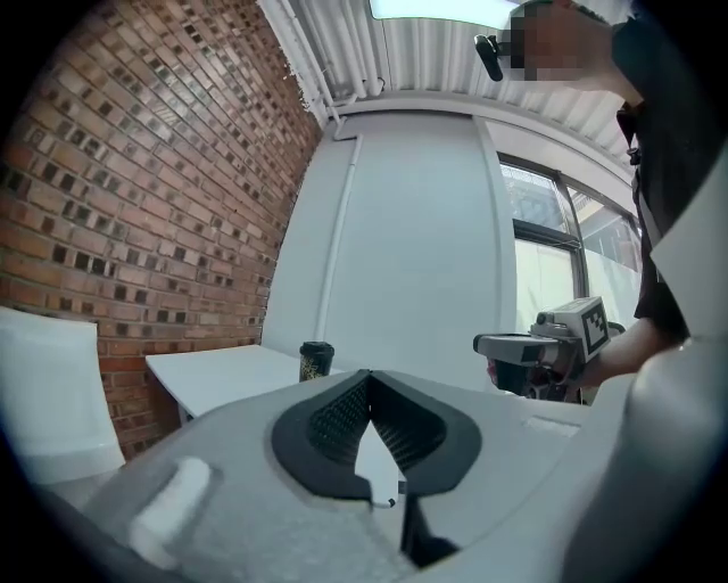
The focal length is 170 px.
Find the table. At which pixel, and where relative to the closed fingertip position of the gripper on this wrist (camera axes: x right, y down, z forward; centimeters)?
(217, 375), offset (-49.7, 23.6, 31.7)

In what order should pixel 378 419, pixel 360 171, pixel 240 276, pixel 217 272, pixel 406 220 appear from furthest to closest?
1. pixel 360 171
2. pixel 406 220
3. pixel 240 276
4. pixel 217 272
5. pixel 378 419

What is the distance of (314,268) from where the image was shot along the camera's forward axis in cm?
94.7

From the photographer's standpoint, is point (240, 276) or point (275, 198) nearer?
point (240, 276)

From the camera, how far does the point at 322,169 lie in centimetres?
108.3

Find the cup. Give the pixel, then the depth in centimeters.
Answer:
(316, 361), 37.3 centimeters

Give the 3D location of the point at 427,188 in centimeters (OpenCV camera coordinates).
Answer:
(36.6, -59.2, 90.0)

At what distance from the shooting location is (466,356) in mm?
715

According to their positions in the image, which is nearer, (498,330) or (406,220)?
(498,330)

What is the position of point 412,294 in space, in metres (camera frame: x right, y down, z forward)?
(0.230, 0.030, 0.819)

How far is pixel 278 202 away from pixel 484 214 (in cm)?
121.0

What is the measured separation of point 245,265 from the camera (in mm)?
775

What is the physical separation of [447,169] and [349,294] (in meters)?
0.992

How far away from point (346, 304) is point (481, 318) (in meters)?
0.679

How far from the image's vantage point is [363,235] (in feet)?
3.037

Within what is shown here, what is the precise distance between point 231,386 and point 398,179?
1.274 m

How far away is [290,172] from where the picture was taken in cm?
95.2

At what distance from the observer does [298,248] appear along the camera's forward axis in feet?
3.263

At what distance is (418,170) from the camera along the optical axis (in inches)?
36.77
